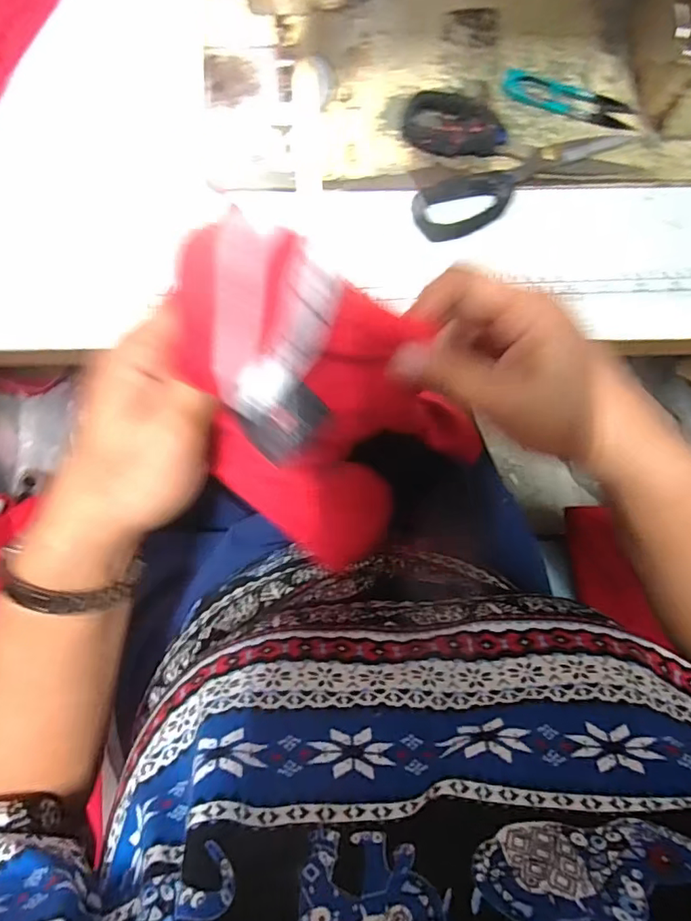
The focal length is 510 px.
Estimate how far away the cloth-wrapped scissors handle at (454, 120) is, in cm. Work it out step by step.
Edge pixels: (401, 122), (507, 134)
Physical span ≈ 7.8 cm
Span in pixels = sqrt((507 - 401)^2 + (134 - 122)^2) = 107 px
Distance from the camera = focal length * physical span / span in pixels = 510 * 7.8 / 107 = 37.2 cm
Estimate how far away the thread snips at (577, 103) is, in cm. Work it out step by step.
Edge pixels: (500, 80), (637, 123)
Physical span ≈ 10.7 cm
Span in pixels = sqrt((637 - 500)^2 + (123 - 80)^2) = 144 px
Distance from the camera = focal length * physical span / span in pixels = 510 * 10.7 / 144 = 37.9 cm
